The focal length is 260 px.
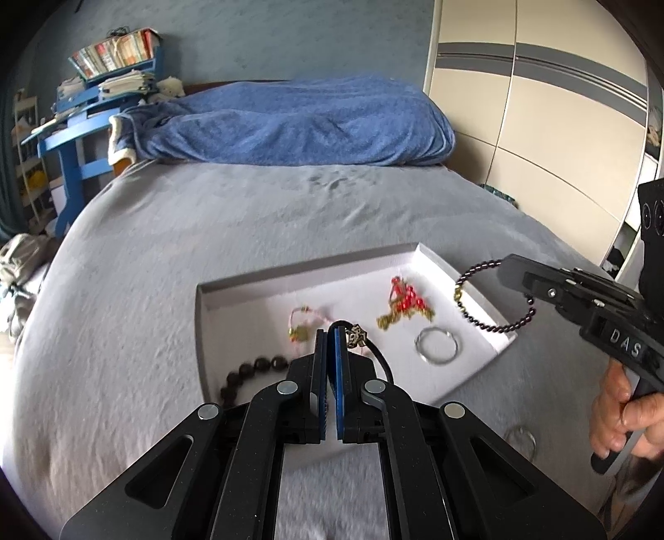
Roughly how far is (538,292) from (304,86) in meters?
1.222

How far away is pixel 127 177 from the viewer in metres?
0.509

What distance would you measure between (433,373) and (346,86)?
123.9 cm

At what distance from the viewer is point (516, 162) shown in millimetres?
1077

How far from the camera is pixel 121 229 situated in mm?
359

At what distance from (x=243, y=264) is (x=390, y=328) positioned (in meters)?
0.208

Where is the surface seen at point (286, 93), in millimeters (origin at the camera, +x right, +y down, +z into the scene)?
(-194, -778, 891)

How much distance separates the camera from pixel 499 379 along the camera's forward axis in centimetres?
21.5

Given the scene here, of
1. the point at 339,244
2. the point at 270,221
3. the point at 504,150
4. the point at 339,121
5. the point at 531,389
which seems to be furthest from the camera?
the point at 504,150

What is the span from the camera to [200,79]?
106.7cm

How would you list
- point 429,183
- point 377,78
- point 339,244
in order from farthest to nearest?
point 377,78, point 429,183, point 339,244

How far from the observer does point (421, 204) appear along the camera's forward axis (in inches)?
23.61

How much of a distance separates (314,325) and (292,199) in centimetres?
33.5

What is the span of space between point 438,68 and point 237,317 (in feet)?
7.330

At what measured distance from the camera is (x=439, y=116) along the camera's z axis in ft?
2.955

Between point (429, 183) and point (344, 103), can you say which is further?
point (344, 103)

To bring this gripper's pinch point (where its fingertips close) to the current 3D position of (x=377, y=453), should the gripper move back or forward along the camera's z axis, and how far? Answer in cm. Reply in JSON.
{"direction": "forward", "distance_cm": 2.8}

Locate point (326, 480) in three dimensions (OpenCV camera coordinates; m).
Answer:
(-0.004, 0.147, 0.139)

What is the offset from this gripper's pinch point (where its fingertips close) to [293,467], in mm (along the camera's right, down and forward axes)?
(-27, 104, 14)

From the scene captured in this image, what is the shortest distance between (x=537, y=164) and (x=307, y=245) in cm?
139.1

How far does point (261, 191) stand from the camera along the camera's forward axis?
1.759ft

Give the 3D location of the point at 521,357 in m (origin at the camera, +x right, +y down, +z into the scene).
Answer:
(0.233, 0.101, 0.238)

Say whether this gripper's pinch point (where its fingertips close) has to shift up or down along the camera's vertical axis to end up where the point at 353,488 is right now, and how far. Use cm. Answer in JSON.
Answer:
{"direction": "down", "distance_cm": 11.8}

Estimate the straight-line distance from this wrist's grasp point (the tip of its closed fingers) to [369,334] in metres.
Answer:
0.133

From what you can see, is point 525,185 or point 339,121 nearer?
point 339,121

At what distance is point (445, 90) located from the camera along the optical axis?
1416 millimetres

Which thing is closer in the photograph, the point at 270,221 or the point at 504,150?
the point at 270,221
